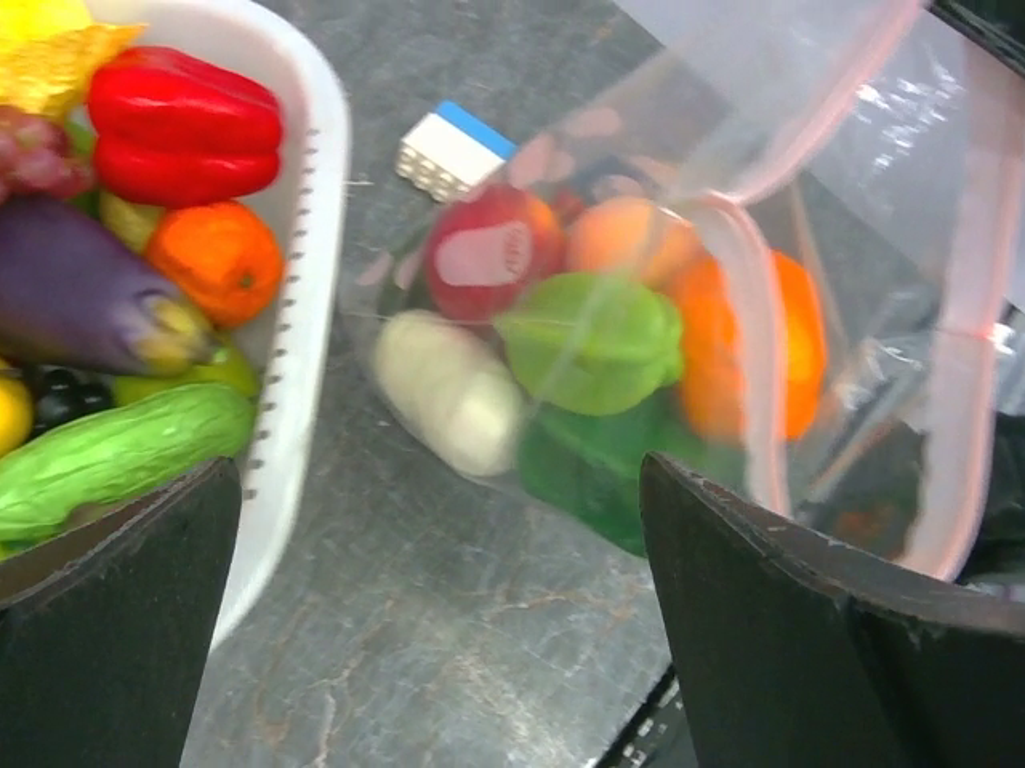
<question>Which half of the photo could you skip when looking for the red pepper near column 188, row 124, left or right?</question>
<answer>Right</answer>
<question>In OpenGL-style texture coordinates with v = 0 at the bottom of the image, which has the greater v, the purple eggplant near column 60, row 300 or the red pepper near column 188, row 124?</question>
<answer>The red pepper</answer>
